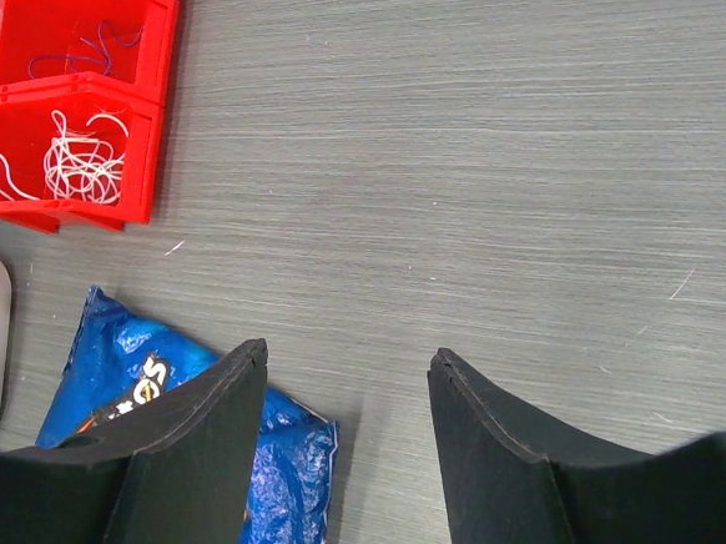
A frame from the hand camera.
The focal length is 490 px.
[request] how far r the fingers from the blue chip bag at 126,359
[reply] about 35.8 centimetres
